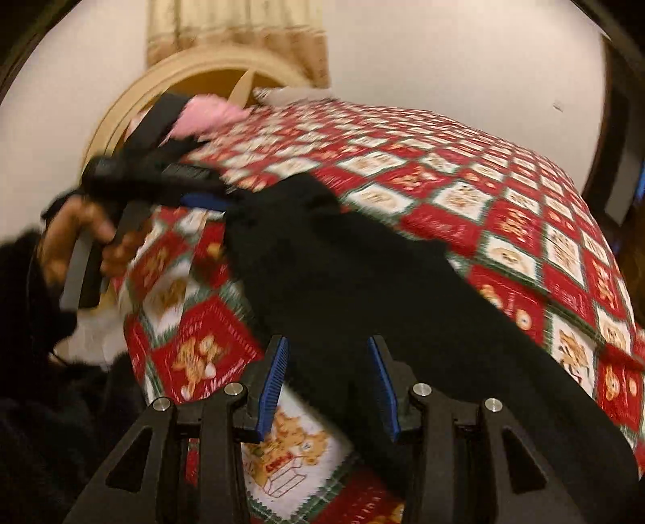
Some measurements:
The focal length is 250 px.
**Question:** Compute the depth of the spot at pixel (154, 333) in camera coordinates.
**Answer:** Around 0.188 m.

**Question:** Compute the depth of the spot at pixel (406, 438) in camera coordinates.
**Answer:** Around 0.062 m.

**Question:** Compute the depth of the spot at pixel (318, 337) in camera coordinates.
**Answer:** Around 0.163 m.

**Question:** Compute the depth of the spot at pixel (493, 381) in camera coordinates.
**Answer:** Around 0.124 m.

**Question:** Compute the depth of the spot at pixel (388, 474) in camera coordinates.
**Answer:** Around 0.103 m.

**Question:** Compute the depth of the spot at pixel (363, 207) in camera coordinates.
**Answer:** Around 0.307 m.

